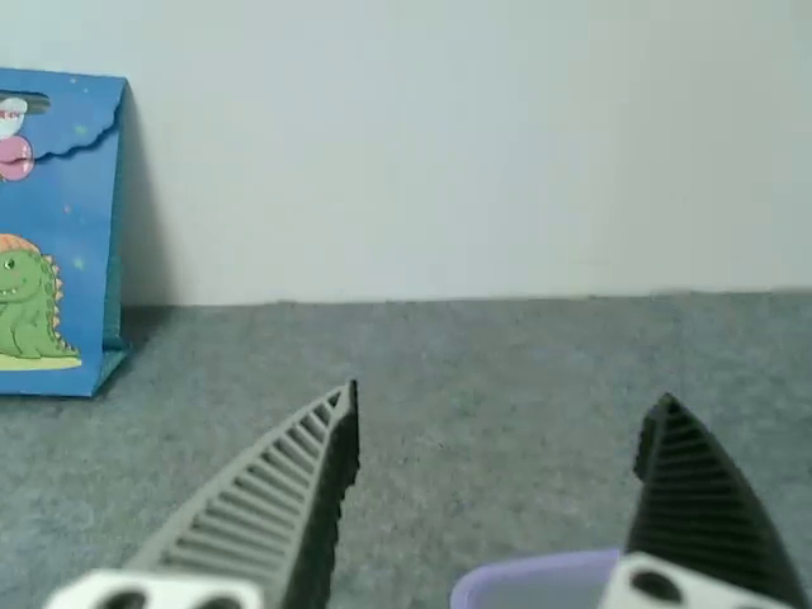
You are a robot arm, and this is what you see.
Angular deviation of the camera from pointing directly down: 59 degrees
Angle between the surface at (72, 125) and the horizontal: 52 degrees
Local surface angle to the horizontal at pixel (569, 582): 40 degrees
